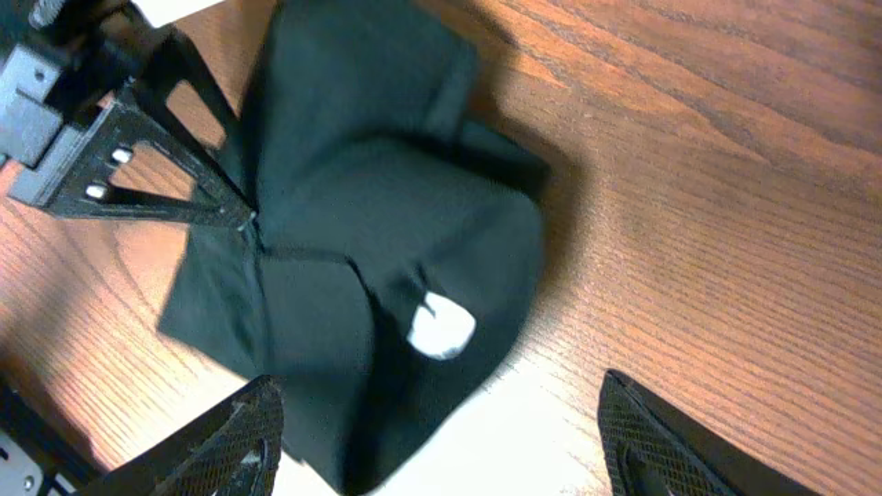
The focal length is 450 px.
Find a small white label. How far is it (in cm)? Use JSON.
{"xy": [443, 329], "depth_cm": 24.1}
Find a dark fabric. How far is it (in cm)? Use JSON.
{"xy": [390, 188], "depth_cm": 22.9}
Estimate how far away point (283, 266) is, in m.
0.261
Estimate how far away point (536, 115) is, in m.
0.245
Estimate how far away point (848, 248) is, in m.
0.201
